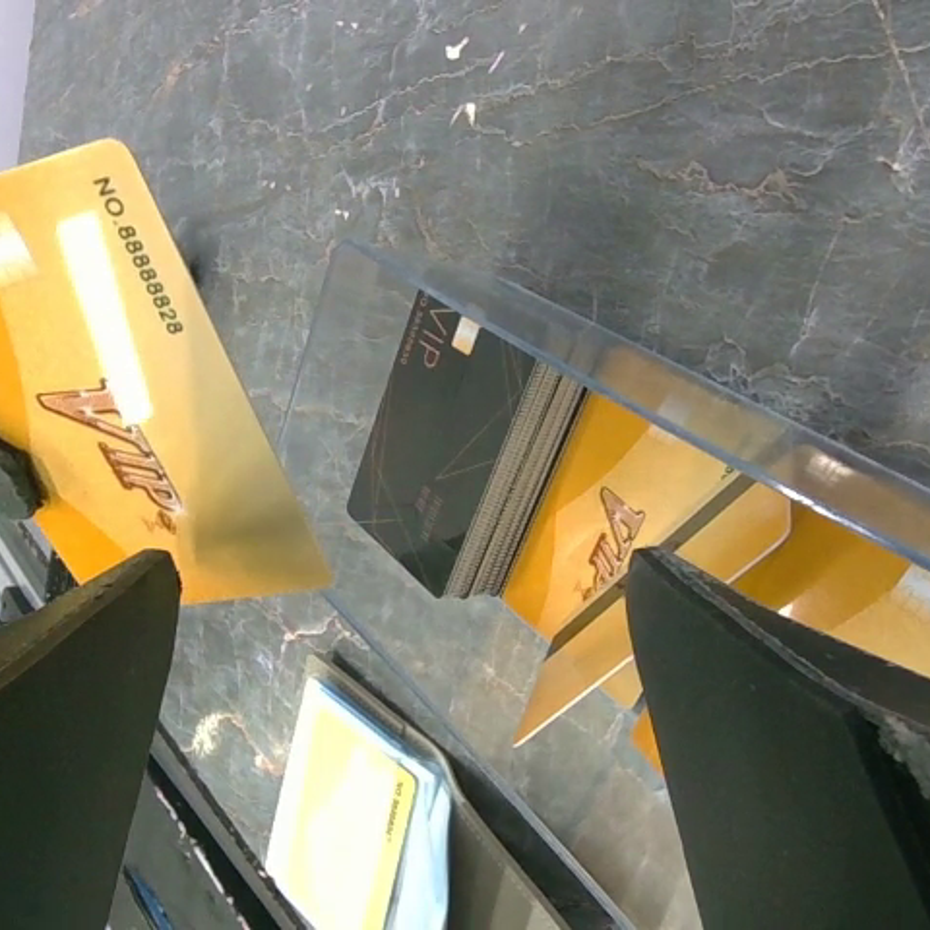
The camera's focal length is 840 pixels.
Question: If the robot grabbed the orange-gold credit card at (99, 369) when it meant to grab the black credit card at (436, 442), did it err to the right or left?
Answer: left

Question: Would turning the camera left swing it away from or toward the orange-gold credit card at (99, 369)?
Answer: toward

